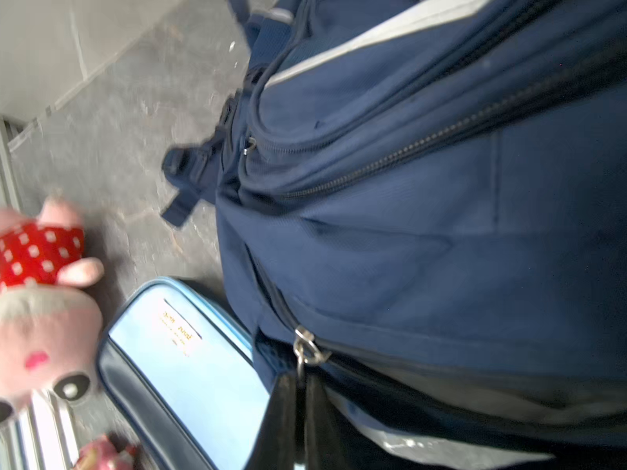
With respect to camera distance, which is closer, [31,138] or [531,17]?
[531,17]

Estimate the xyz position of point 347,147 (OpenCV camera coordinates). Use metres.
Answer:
(0.011, -0.028, 0.092)

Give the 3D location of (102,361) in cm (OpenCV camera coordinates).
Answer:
(-19.0, 10.7, 22.7)

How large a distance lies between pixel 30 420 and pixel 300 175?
1.343ft

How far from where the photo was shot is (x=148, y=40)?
1.329 ft

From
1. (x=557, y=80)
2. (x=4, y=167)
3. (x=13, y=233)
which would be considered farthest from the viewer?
(x=4, y=167)

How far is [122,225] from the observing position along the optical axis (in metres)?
0.320

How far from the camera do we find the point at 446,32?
0.270 feet

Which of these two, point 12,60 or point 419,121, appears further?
point 12,60

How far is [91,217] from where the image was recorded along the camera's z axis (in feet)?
1.091

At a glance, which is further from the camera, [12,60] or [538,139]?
[12,60]

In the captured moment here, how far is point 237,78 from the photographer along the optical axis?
13.69 inches

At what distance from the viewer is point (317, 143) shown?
0.104 m

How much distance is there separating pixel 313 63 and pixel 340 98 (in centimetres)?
2.5

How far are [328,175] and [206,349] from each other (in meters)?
0.197

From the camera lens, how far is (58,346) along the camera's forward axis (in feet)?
0.771

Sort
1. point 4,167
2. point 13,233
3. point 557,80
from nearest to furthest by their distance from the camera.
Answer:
point 557,80 < point 13,233 < point 4,167

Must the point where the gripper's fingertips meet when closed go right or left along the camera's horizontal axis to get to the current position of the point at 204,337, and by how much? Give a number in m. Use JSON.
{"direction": "left", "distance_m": 0.090}

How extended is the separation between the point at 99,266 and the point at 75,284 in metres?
0.026

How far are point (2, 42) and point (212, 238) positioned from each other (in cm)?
45.8

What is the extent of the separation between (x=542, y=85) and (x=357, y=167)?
50 mm

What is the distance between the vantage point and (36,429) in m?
0.270

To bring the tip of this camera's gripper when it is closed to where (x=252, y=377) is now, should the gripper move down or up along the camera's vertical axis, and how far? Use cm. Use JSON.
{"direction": "down", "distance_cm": 5.8}

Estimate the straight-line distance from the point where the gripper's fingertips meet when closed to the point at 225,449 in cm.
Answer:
16.0

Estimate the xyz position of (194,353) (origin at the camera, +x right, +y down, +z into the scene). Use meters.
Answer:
(-0.104, 0.097, 0.225)

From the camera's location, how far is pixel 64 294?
256 millimetres

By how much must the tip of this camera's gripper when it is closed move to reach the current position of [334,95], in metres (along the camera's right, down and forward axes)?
(0.015, -0.105, 0.016)
